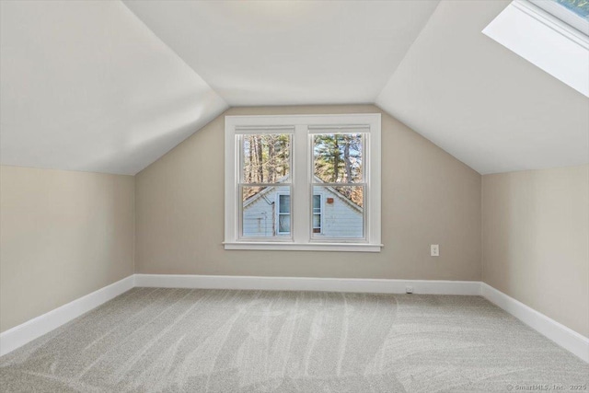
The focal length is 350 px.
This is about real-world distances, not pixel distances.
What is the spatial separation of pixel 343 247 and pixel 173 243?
195cm

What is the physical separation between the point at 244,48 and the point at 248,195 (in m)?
2.00

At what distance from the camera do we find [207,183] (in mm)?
3975

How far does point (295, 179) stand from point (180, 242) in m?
1.51

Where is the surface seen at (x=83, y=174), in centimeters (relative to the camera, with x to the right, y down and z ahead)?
(-194, -20, 318)

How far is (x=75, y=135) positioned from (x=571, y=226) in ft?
11.7

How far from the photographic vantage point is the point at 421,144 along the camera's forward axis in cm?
378

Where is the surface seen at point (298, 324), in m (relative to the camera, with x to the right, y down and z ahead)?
(0.03, 1.07, 2.90)

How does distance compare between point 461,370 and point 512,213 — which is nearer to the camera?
point 461,370

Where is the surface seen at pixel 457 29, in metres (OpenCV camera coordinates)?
(0.88, -0.89, 1.86)

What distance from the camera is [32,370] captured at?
2.14m

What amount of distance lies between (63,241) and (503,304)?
4001mm

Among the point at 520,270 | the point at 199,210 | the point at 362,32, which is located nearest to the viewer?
the point at 362,32

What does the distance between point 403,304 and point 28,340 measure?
314cm

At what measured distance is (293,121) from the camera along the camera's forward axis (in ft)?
12.8

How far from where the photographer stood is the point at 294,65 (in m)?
2.65

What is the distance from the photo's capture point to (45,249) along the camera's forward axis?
2746mm

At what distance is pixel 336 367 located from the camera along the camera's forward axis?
86.8 inches

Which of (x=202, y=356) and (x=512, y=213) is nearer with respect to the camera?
(x=202, y=356)

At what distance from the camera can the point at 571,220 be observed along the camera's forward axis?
2.42 meters

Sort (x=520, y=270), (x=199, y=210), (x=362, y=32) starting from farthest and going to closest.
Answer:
1. (x=199, y=210)
2. (x=520, y=270)
3. (x=362, y=32)

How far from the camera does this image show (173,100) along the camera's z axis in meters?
2.95
